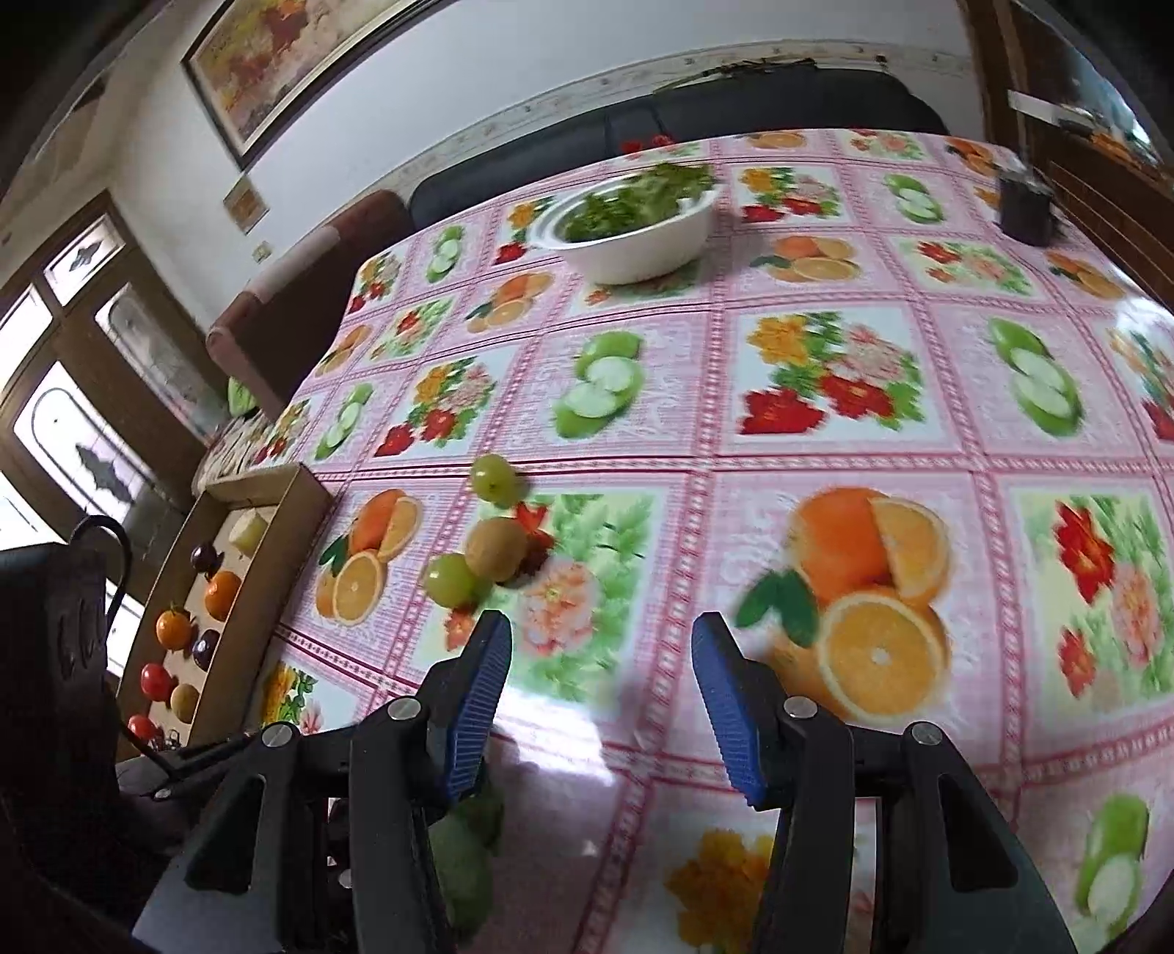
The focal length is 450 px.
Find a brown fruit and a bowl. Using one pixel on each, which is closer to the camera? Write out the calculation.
Brown fruit: pixel (495, 548), depth ≈ 17.8 cm
Bowl: pixel (658, 249), depth ≈ 25.9 cm
Depths: 17.8 < 25.9
Closer: brown fruit
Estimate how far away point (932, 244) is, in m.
0.227
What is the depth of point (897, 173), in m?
0.270
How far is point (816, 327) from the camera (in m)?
0.212
